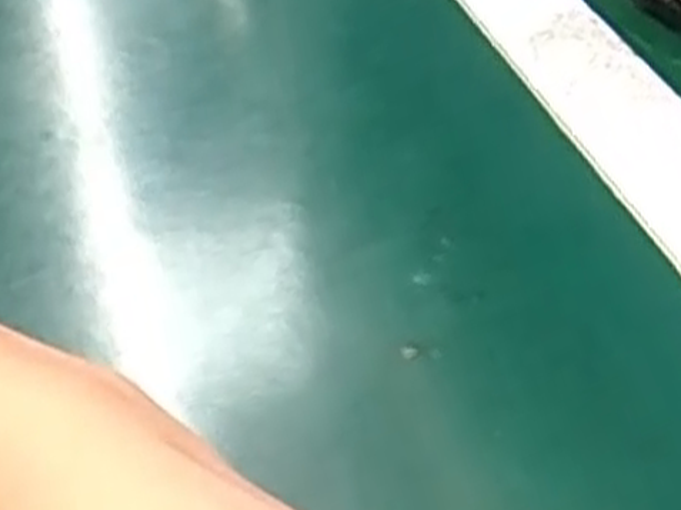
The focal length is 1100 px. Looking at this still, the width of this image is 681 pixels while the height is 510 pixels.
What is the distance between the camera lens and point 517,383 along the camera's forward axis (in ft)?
0.86

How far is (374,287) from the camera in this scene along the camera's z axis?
11.35 inches

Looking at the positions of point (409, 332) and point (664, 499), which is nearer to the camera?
point (664, 499)

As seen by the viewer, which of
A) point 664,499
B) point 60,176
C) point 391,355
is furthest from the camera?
point 60,176

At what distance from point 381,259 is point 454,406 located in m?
0.05

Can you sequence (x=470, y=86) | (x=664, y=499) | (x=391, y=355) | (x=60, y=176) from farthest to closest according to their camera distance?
(x=470, y=86)
(x=60, y=176)
(x=391, y=355)
(x=664, y=499)

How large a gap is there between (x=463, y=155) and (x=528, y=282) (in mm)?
61

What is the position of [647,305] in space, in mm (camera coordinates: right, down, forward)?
(76, 12, 285)

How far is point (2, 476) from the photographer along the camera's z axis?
178 mm

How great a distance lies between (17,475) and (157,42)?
0.23m

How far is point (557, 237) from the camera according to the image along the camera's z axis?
0.30m

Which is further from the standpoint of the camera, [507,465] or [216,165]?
[216,165]

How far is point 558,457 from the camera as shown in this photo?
0.25 metres

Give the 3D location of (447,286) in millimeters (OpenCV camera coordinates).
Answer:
(27, 8, 286)

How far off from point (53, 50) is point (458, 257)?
17.1 cm

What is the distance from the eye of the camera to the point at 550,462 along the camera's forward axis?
0.25m

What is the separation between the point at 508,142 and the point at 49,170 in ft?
0.46

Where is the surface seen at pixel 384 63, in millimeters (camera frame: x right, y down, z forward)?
(15, -65, 373)

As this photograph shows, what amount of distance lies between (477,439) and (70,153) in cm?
15.7

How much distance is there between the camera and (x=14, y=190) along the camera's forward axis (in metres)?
0.32

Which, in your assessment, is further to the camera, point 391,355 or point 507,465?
point 391,355

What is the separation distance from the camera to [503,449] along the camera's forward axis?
248mm

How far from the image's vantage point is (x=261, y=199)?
315 mm
